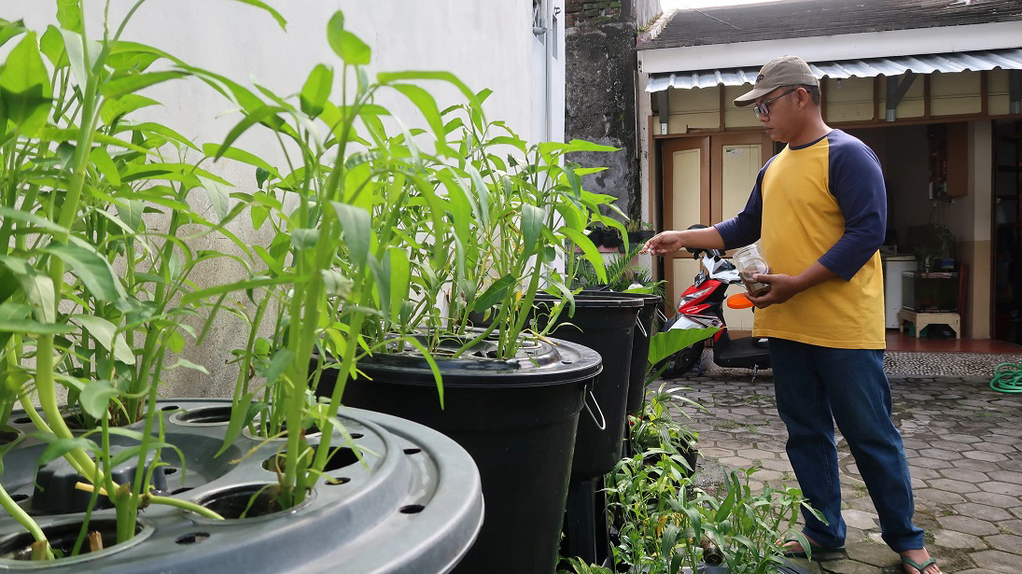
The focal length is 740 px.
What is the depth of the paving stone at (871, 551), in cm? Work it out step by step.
Edges: (845, 546), (897, 555)
Real span: about 19.1 cm
Span in pixels = sqrt((897 - 845)^2 + (555 - 546)^2) = 53 px
Depth = focal length * real span / span in pixels = 740 * 19.1 / 53 = 266.7 cm
